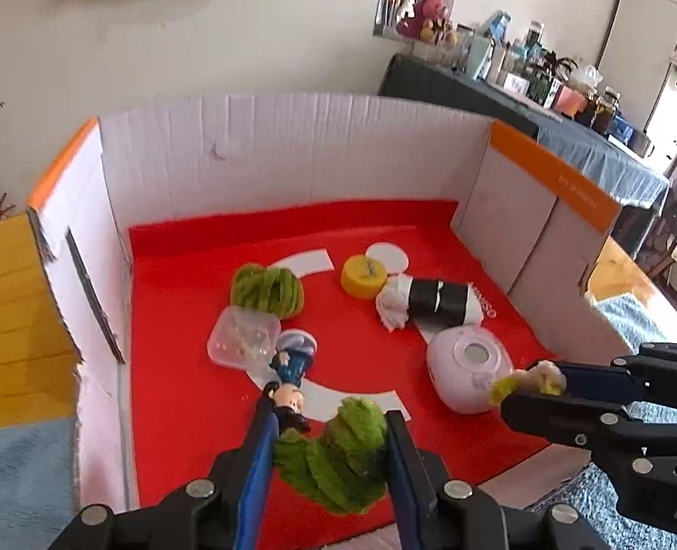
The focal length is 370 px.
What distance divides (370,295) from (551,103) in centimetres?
135.9

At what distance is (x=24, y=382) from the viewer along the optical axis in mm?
150

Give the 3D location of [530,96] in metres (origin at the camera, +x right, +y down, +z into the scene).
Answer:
(0.694, -0.678, 1.091)

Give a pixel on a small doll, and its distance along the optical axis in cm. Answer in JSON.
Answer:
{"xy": [290, 377], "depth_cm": 16.2}

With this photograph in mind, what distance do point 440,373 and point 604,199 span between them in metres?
0.144

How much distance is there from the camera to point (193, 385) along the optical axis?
0.166 meters

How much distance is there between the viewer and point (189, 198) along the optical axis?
8.52 inches

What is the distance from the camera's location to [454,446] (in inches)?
6.25

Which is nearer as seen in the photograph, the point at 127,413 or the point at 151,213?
the point at 127,413

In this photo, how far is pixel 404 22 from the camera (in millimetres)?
1060

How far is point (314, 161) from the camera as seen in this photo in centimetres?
23.6

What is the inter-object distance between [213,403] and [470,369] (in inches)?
5.02

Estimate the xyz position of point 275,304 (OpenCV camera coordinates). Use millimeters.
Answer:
(-33, 15, 190)

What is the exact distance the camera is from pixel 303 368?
17.1 cm

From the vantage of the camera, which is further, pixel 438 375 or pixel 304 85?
pixel 304 85

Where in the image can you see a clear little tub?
[243,338]

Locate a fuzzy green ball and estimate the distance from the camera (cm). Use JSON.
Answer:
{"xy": [337, 466], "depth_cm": 9.4}

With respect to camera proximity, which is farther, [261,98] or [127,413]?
[261,98]

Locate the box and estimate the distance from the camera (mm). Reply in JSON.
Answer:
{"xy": [304, 154], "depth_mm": 230}

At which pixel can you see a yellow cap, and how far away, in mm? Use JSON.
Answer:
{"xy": [364, 277], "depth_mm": 230}

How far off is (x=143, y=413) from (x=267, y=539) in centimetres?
8.4

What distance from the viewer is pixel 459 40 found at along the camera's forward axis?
1.005 metres
